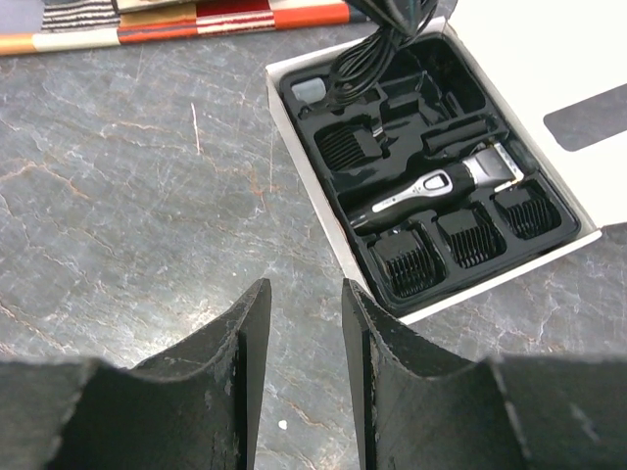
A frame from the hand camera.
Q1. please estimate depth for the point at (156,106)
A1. About 42.5 cm.

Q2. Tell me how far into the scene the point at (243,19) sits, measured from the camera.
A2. About 45.9 cm.

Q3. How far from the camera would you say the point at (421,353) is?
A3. About 7.9 cm.

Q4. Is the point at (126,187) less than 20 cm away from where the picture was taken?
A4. No.

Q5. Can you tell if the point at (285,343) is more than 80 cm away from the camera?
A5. No.

